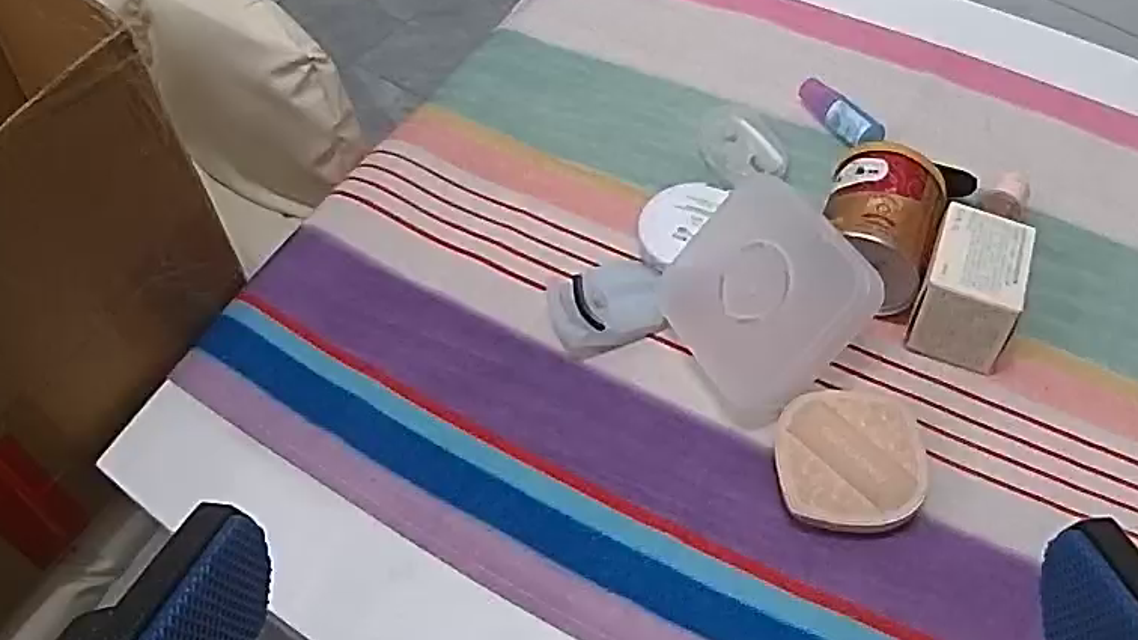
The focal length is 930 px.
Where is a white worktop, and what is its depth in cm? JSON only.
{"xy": [375, 597], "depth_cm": 35.0}
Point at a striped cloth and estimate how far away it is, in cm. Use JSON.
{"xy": [495, 419], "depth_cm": 40.2}
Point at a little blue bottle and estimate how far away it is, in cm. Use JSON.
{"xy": [842, 116], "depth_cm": 49.9}
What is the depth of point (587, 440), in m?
0.395
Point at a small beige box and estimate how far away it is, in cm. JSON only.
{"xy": [971, 279], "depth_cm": 37.8}
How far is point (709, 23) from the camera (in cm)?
58.4
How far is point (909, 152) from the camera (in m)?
0.424
